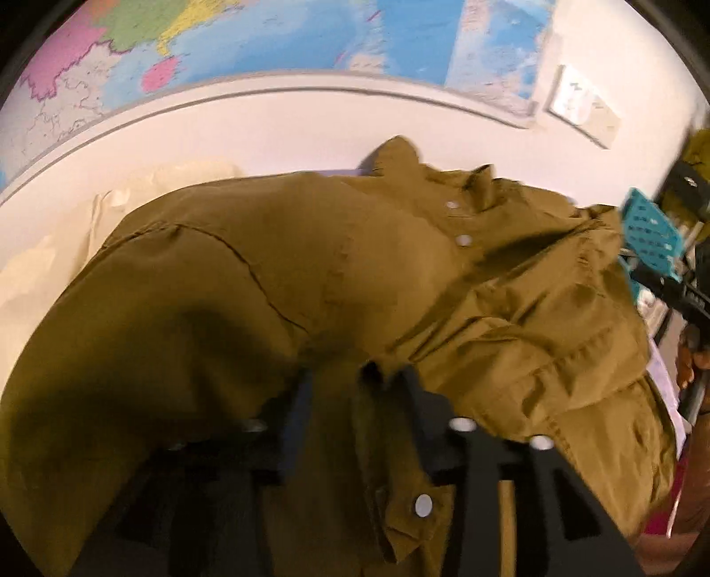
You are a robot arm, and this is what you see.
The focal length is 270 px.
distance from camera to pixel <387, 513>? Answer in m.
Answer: 0.098 m from the camera.
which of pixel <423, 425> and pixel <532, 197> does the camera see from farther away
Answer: Pixel <532, 197> is the more distant one.
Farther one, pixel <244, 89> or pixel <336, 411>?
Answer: I'd go with pixel <244, 89>.
